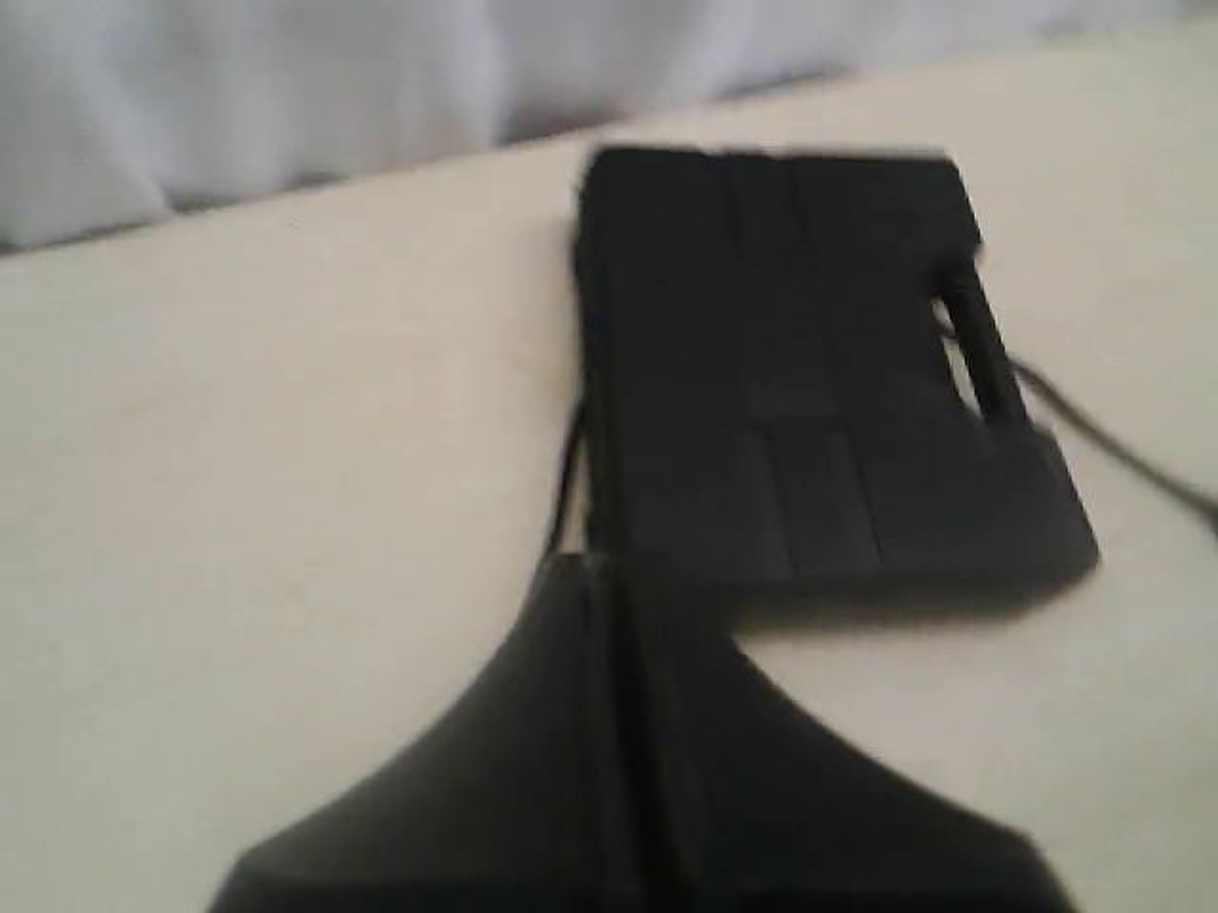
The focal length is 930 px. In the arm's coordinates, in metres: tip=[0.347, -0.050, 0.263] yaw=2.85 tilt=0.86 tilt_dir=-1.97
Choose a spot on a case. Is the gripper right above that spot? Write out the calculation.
Case: pixel (800, 362)
Where the gripper would land: (516, 842)
Error right in the picture ≈ 0.119 m
Error up in the picture ≈ 0.198 m
Picture right, in the arm's axes = (cos(yaw), sin(yaw)) = (cos(2.85), sin(2.85)) = (-0.958, 0.287)
Picture up, in the arm's axes = (-sin(yaw), cos(yaw)) = (-0.287, -0.958)
Move = error right · picture right + error up · picture up = 0.119 · (-0.958, 0.287) + 0.198 · (-0.287, -0.958) = (-0.171, -0.156) m
Target = tip + move = (0.347, -0.050) + (-0.171, -0.156) = (0.176, -0.206) m
Length of the move = √((-0.171)² + (-0.156)²) = 0.231 m
Lined up (within 0.02 m)? 0.231 ≥ 0.02, so no
